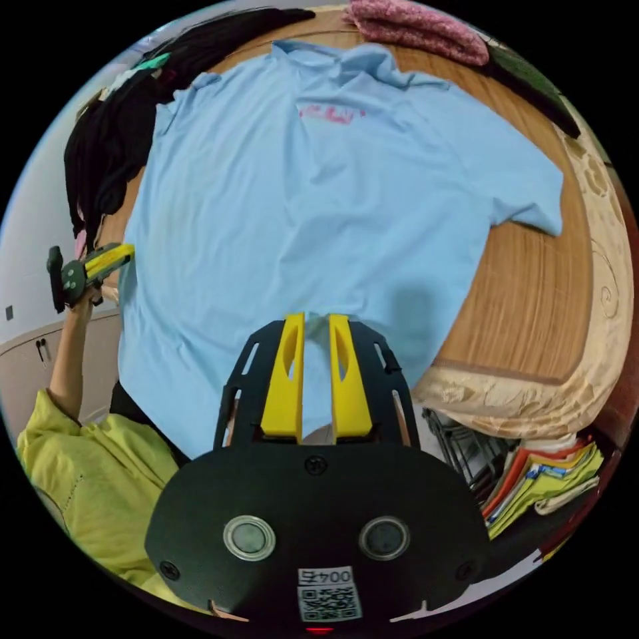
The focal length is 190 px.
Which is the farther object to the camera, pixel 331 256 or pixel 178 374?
pixel 178 374

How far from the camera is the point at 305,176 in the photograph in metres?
0.159

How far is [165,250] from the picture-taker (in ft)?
0.727

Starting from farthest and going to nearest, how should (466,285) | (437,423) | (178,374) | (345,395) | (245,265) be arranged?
(437,423)
(178,374)
(245,265)
(466,285)
(345,395)

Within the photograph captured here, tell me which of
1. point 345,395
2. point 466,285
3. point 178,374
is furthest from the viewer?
point 178,374

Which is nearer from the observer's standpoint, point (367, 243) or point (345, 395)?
point (345, 395)

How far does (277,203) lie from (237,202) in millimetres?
56

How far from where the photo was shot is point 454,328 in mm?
159

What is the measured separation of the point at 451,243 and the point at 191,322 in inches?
13.03

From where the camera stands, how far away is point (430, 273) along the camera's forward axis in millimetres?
152

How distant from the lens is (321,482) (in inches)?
1.58

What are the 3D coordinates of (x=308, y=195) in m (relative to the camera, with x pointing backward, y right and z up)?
(-0.163, -0.013, 0.130)

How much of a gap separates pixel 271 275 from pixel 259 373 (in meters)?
0.132

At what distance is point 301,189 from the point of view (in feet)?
0.535

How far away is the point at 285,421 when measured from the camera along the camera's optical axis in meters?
0.061

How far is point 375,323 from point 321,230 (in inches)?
4.05

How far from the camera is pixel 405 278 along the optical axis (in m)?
0.158

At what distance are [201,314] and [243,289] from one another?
3.28 inches

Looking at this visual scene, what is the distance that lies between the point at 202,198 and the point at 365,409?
0.995 feet

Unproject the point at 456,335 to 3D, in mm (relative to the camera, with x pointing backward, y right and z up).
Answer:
(-159, 139, -13)

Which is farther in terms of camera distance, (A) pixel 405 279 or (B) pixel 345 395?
(A) pixel 405 279

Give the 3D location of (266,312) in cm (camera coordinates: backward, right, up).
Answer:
(-19.5, -5.9, 1.1)

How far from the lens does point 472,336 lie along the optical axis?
15.6 centimetres
